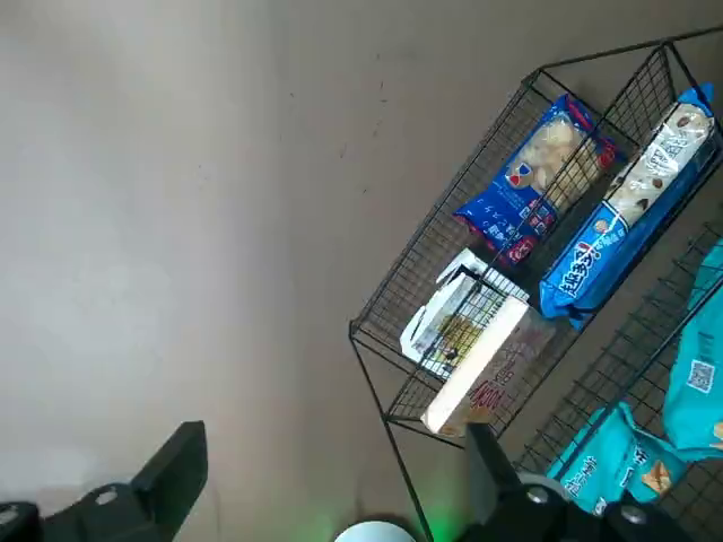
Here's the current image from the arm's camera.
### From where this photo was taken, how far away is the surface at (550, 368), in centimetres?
The camera is 46.3 cm from the surface at (550, 368).

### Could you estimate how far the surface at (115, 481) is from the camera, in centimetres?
It's 66.7 cm away.

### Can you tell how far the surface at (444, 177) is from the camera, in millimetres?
Close to 583 mm.

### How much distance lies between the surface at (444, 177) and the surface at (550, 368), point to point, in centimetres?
Estimated: 27.4 cm.

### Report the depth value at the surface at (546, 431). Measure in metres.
It's 0.643 m away.

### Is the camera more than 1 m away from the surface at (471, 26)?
no

